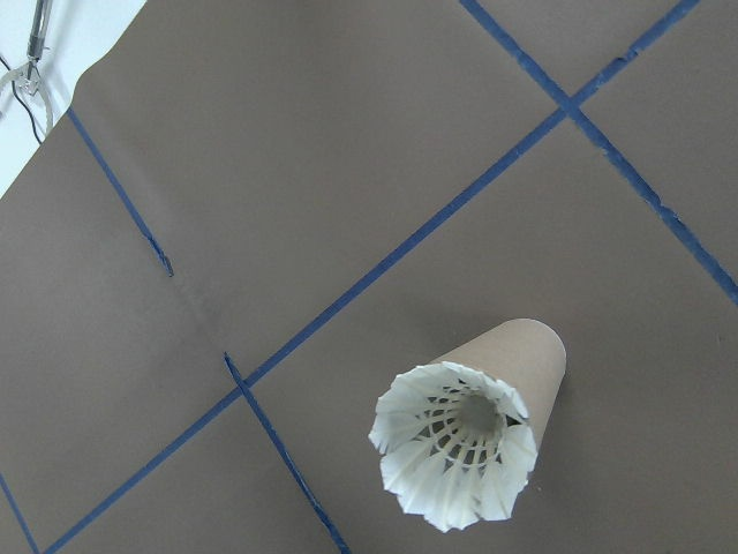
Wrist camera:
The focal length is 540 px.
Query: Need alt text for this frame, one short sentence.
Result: A white shuttlecock sits in a cardboard tube on a brown surface marked with blue lines.
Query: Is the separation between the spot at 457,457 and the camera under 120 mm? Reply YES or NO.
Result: NO
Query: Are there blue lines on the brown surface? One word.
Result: Yes
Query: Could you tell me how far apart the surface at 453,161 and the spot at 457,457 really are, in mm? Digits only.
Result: 272
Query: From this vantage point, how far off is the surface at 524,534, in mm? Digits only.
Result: 444
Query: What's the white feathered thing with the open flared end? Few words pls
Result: A shuttlecock
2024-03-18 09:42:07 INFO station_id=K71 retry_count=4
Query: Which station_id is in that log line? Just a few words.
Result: K71
